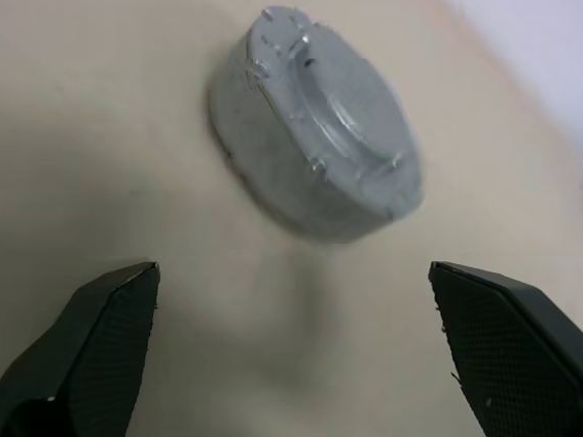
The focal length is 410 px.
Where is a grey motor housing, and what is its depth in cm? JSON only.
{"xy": [310, 123], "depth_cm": 12.4}
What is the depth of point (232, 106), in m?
0.130
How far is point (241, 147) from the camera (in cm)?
13.3
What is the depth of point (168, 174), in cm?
11.9
